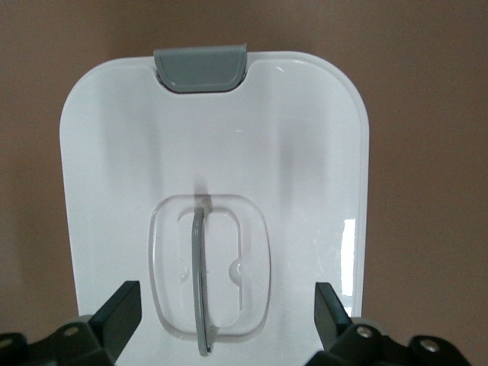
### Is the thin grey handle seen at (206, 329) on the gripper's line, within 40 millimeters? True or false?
false

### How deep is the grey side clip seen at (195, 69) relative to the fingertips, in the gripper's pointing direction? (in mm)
44 millimeters

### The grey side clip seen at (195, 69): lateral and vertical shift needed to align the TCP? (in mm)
24 millimeters to the left, 137 millimeters up

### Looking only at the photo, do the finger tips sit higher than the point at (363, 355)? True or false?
true

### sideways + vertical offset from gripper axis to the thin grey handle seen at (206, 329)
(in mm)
23 millimeters to the left, 62 millimeters down

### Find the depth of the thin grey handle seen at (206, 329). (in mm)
241 millimeters

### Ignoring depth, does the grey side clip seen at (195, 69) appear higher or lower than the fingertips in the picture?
higher

